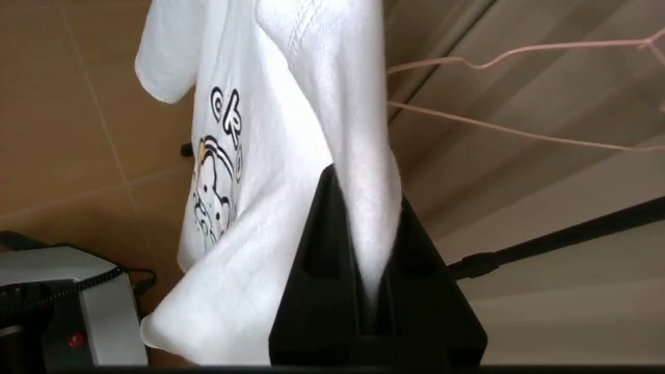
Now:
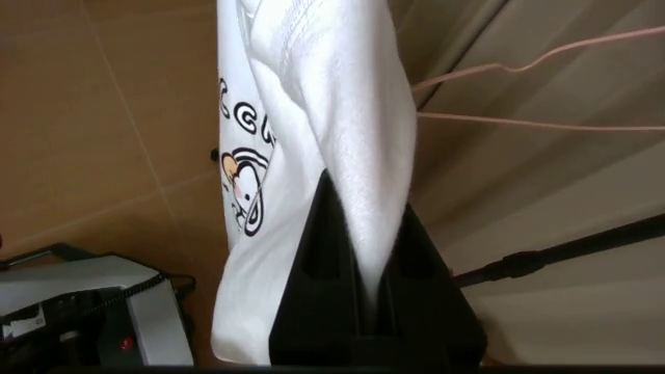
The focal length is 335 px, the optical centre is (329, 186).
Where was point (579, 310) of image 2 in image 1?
[534, 316]
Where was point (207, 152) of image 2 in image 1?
[177, 147]
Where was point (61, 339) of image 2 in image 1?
[2, 334]
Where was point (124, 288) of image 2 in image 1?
[76, 281]
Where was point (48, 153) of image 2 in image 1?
[0, 135]
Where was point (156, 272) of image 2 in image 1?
[113, 266]
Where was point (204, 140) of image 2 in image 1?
[173, 136]
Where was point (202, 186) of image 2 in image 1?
[169, 180]
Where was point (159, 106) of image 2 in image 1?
[129, 95]
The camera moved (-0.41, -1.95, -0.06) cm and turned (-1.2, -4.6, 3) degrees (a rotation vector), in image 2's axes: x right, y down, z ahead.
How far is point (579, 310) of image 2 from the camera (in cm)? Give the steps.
In image 1: (534, 316)
Lens distortion: small
Corrected for the turn = (534, 316) rotated by (1.2, 4.6, -3) degrees = (578, 303)
Disparity in y = 303 - 310 = -7 px, too small to triangulate
Depth ~ 93.3 cm
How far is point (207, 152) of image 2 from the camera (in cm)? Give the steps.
In image 1: (177, 147)
Lens distortion: small
Corrected for the turn = (177, 147) rotated by (1.2, 4.6, -3) degrees = (206, 148)
Disparity in y = 148 - 152 = -4 px, too small to triangulate
Depth ~ 124.6 cm
